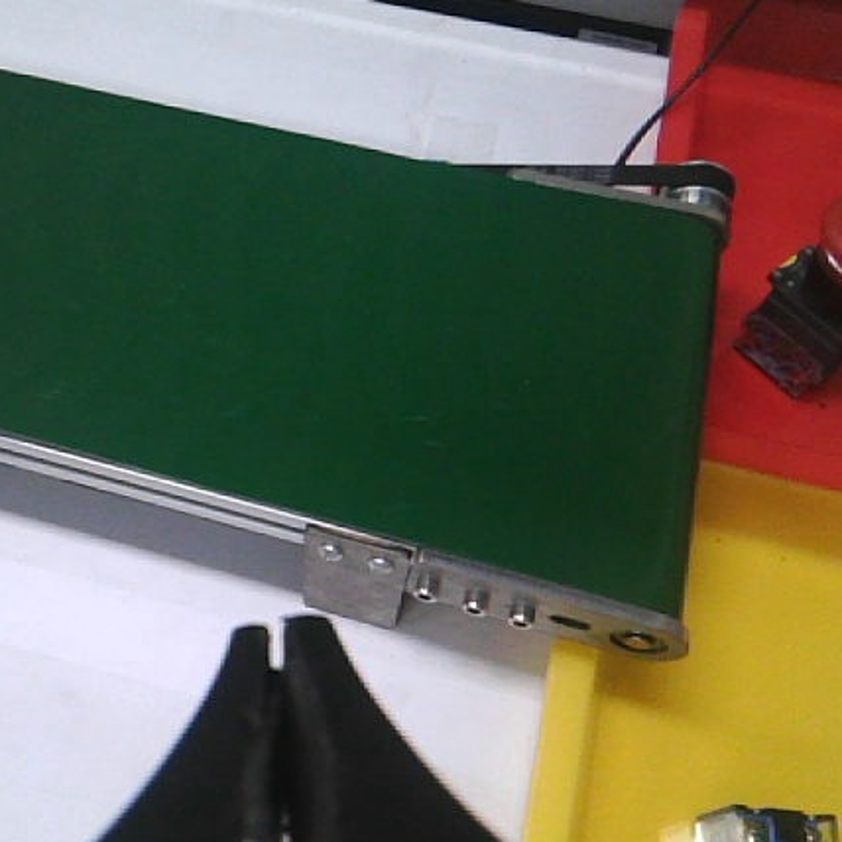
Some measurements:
**Question:** If this photo were rotated 180 degrees, which side would the yellow tray at column 783, row 711 be on, right or left?
**Answer:** Left.

**Question:** Which side edge of the frame is the red tray at column 801, row 107 closest to: left or right?
**Answer:** Right.

